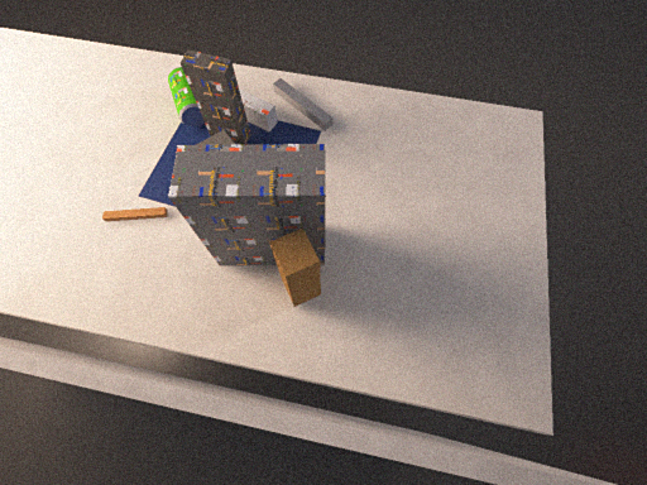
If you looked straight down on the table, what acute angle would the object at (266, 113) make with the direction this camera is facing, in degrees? About 60 deg
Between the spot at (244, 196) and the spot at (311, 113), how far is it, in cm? About 42.6 cm
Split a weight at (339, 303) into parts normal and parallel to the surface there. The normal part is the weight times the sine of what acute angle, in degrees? About 90 deg
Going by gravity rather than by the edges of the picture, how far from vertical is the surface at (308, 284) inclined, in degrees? About 0 deg
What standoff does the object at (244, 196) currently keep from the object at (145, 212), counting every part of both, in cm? About 11.8 cm
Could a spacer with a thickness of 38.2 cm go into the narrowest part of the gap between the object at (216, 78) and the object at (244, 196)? No
